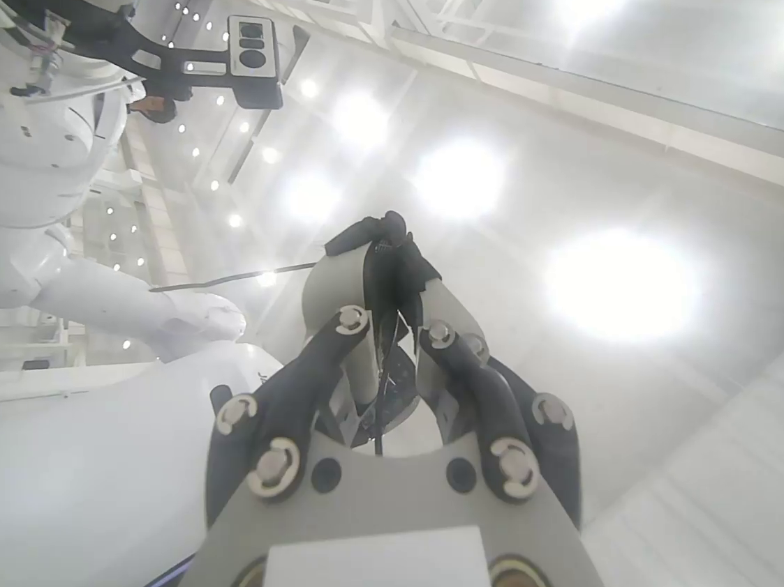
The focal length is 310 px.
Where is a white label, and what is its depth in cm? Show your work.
Position in the image: (410, 576)
Endpoints: (265, 575), (488, 575)
Apparent size = 488 − 265 = 223 px
True size ≈ 3.4 cm
Depth = focal length × true size / apparent size = 310 × 3.4 / 223 = 4.7 cm
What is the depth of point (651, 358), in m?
3.64
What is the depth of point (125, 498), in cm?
29.0
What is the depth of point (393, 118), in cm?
497.6
